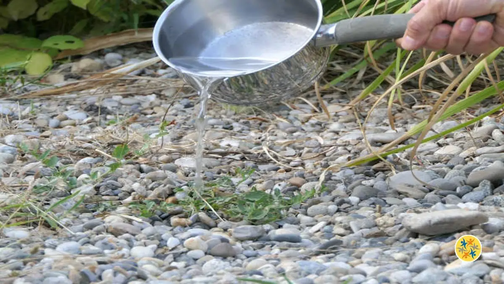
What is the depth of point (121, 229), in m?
3.52
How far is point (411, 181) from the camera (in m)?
3.66
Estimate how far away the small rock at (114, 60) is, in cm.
425.8
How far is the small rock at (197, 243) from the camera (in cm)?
347.9
